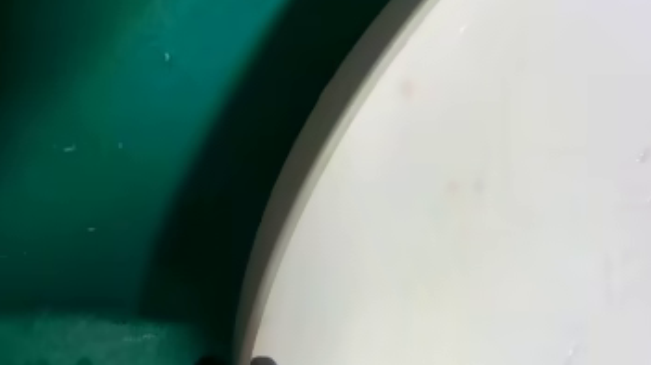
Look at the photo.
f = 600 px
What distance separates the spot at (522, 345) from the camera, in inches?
~5.7 inches
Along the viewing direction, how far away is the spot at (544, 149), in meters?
~0.126 meters
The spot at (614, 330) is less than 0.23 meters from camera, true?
Yep
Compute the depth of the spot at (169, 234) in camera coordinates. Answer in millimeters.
~96 millimeters
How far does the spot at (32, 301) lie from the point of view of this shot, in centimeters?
~9.0 centimeters
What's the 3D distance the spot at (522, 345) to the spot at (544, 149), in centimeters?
~4.8 centimeters
